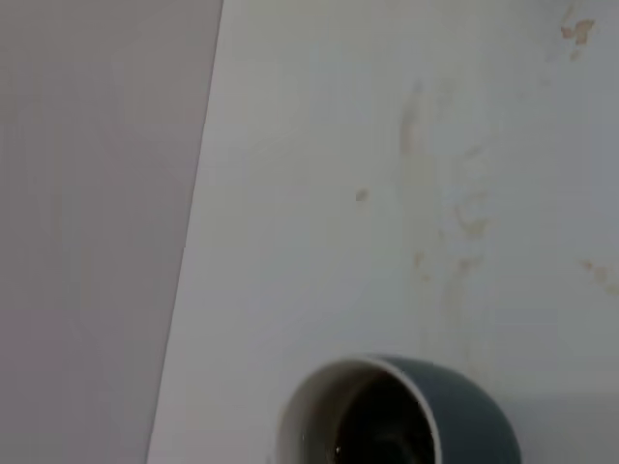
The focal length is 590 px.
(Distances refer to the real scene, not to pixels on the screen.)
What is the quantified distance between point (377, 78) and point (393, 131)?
0.049 meters

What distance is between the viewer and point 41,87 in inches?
15.71

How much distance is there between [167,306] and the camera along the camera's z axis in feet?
1.523

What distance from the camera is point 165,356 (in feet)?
1.491

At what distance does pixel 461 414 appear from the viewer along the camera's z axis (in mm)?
262

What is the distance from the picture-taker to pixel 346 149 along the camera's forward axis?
0.412 meters

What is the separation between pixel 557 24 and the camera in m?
0.346

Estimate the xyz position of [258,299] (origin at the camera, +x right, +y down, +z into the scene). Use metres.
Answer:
(-0.031, 0.046, 0.415)

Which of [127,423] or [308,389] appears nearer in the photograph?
[308,389]

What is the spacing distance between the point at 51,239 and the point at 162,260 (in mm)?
95

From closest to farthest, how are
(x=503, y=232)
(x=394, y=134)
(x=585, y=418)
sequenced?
(x=585, y=418) < (x=503, y=232) < (x=394, y=134)

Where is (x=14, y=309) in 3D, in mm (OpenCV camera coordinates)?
(-176, 46, 363)

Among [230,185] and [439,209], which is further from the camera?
[230,185]

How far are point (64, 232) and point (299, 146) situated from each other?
0.176 metres

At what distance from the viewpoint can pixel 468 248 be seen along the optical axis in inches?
13.01

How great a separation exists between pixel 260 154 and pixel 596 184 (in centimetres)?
25.0

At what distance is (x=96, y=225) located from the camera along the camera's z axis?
0.421m
